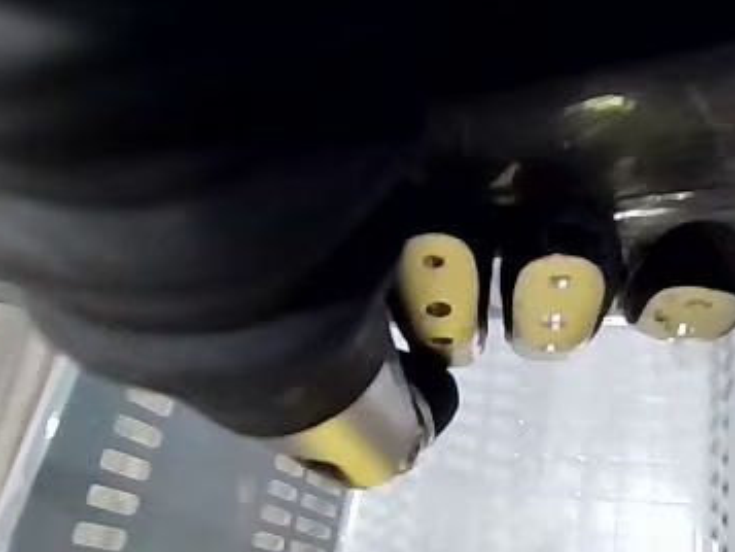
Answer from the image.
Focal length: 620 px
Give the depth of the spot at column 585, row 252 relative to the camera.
That's 71 millimetres.
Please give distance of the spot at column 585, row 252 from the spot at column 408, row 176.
approx 22 millimetres
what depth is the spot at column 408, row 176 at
Approximately 74 millimetres.
